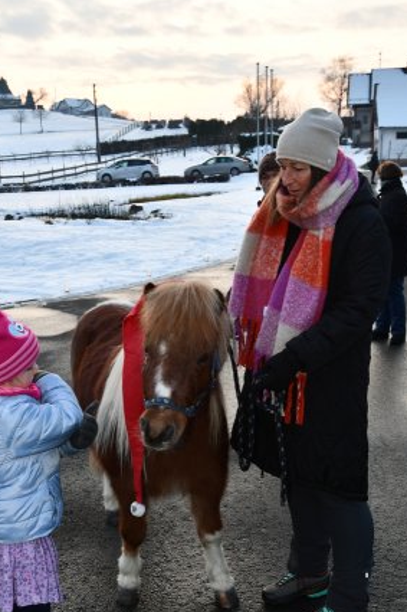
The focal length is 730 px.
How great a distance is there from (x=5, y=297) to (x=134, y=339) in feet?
32.6

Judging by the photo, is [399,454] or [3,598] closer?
[3,598]

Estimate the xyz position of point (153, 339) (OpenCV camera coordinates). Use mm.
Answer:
(-203, 134, 2937)

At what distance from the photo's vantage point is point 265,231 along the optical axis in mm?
3271

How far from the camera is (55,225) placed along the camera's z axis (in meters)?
20.8

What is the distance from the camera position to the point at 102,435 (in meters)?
3.62

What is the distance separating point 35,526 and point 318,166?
177cm

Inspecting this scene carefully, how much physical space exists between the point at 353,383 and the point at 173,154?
69.3 meters

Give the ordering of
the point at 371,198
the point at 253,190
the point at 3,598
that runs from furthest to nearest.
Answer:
the point at 253,190 > the point at 371,198 > the point at 3,598

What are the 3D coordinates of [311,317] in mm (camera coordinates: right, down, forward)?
(439, 48, 3001)

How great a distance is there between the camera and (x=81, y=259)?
16.3 m

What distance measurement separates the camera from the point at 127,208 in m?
24.8

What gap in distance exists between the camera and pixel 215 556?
3592mm

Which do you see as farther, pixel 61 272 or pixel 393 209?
pixel 61 272

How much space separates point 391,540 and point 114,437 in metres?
1.83

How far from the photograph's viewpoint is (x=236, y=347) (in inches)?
142

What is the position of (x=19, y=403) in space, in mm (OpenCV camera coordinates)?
(-647, 343, 2534)

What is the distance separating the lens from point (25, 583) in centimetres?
256

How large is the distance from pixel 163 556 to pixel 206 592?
0.47 metres

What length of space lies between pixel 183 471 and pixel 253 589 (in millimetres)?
876

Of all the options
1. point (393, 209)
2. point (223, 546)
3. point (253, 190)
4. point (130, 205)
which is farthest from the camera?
point (253, 190)

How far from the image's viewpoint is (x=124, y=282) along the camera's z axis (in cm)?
1369

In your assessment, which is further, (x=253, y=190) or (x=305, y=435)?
(x=253, y=190)
